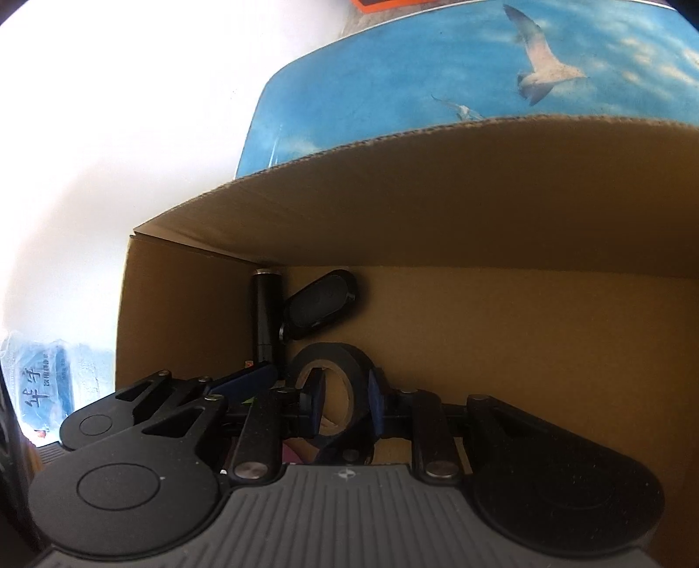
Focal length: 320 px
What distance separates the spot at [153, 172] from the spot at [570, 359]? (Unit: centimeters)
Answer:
It comes to 79.9 centimeters.
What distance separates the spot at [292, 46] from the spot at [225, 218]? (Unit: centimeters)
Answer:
It comes to 99.7 centimeters.
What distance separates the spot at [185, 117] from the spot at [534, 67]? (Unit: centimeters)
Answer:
It comes to 76.4 centimeters.
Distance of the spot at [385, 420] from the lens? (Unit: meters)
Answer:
That's 0.093 meters.
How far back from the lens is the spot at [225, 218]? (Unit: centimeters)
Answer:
That's 12.6 centimeters.
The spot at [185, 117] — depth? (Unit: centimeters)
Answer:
Its depth is about 62.9 centimeters.
